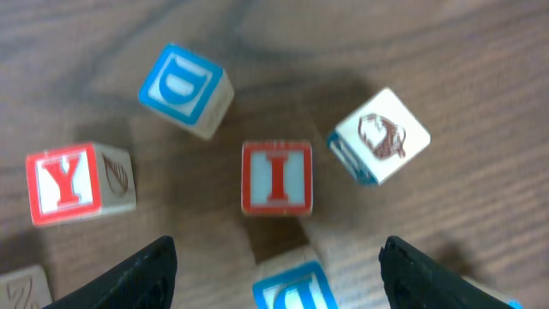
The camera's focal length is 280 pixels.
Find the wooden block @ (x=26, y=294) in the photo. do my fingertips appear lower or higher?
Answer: In the photo, the fingertips appear higher than the wooden block @ (x=26, y=294).
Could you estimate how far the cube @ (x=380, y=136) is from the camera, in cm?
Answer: 11.8cm, roughly.
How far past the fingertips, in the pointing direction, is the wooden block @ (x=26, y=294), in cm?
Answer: 1.5cm along the approach axis.
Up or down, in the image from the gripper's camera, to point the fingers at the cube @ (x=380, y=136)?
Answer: Up, in the camera frame.
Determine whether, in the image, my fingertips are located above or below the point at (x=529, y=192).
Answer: The fingertips appear below the point at (x=529, y=192) in the image.
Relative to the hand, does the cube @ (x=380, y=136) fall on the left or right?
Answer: Pretty sure it's right.
